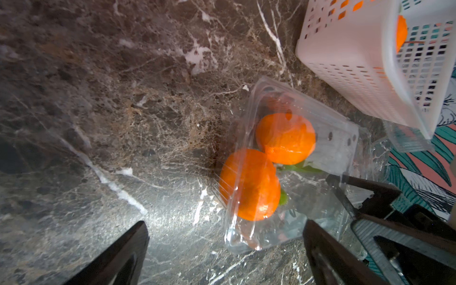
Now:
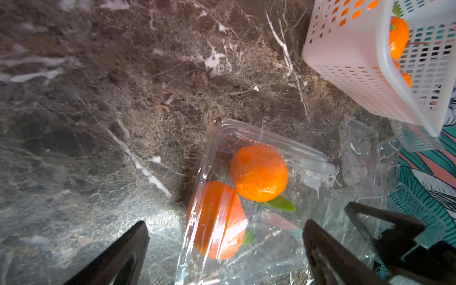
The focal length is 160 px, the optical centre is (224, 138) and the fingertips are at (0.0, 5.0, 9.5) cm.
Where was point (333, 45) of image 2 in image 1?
[331, 41]
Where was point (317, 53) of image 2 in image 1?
[312, 50]
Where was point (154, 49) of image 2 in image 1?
[121, 40]
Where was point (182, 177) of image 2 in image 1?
[160, 190]
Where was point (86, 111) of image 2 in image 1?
[29, 116]
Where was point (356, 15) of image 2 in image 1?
[357, 7]
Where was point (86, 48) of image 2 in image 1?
[24, 34]
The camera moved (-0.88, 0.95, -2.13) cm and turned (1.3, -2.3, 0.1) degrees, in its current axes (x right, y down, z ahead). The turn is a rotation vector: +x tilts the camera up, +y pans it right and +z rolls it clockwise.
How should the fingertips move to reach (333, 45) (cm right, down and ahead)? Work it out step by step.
Match in image 1: (331, 41)
Lens distortion: small
Corrected for the turn = (331, 41) rotated by (-1.3, 2.3, -0.1) degrees = (339, 43)
Parallax in x = 339 - 333 = 6 px, too small to triangulate
Depth ≈ 18.2 cm
Right of the camera ≈ 12.5 cm
Down from the camera ≈ -9.9 cm
From the fingertips = (right, down, depth) - fingertips = (12.5, -9.9, 18.2) - (0.0, 5.0, 9.5) = (12.5, -14.9, 8.7) cm
Between the fingers? no
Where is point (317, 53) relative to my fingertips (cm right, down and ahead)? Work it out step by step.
Match in image 1: (312, 50)
Lens distortion: small
Corrected for the turn = (312, 50) rotated by (-1.3, 2.3, -0.1) degrees = (319, 53)
Parallax in x = 319 - 317 = 2 px, too small to triangulate
Depth ≈ 20.7 cm
Right of the camera ≈ 12.1 cm
Down from the camera ≈ -10.3 cm
From the fingertips = (right, down, depth) - fingertips = (12.1, -10.3, 20.7) - (0.0, 5.0, 9.5) = (12.1, -15.3, 11.2) cm
Between the fingers? no
